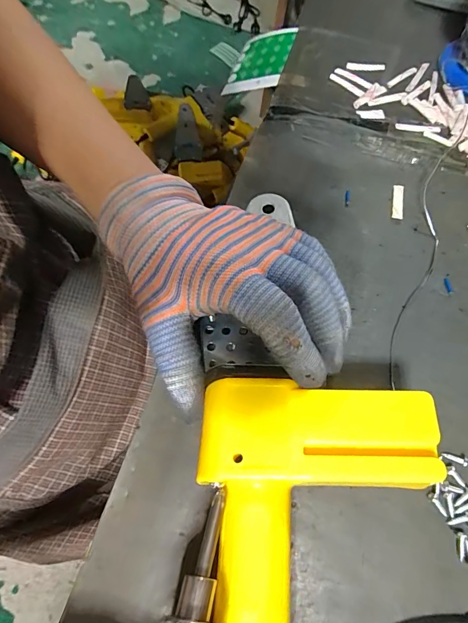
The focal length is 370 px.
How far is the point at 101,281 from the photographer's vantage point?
12.24 inches

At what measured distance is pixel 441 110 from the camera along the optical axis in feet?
0.934

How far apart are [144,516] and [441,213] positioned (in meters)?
0.278

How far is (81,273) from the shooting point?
31.0 centimetres

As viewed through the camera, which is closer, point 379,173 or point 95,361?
point 379,173

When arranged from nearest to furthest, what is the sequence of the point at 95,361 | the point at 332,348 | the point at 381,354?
the point at 332,348, the point at 381,354, the point at 95,361

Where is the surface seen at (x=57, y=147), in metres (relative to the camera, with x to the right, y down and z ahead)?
(-0.097, -0.091, 0.234)

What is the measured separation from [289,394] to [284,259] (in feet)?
0.222

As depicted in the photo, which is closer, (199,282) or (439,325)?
(199,282)

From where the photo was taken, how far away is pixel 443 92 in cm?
29.1

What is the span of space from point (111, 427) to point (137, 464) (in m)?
0.131

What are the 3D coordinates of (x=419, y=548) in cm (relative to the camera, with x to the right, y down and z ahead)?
(10.3, 13.2, 17.9)

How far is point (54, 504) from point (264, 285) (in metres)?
0.305

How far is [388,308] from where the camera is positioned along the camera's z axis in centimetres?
23.0

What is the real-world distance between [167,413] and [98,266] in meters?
0.146

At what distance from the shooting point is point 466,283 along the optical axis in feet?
0.750

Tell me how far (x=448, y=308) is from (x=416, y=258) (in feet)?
0.134

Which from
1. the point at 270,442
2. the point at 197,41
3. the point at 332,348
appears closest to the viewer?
the point at 270,442

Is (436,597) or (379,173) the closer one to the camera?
(436,597)

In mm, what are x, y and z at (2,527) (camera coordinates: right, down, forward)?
(-193, 187, 328)

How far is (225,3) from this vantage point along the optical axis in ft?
5.165

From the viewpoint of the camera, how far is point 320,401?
16.8 cm

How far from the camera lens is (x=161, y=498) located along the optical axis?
20.9 centimetres
